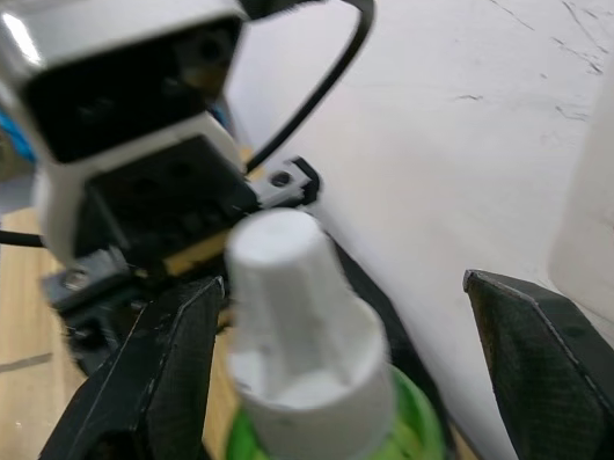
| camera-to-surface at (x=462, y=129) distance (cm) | 24.9 |
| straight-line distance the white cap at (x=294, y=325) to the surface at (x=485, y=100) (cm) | 19.7 |
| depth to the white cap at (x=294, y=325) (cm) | 7.0 |
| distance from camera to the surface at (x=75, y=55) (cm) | 7.6 |
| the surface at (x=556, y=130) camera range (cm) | 19.5 |
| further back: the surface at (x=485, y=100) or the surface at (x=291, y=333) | surface at (x=485, y=100) |
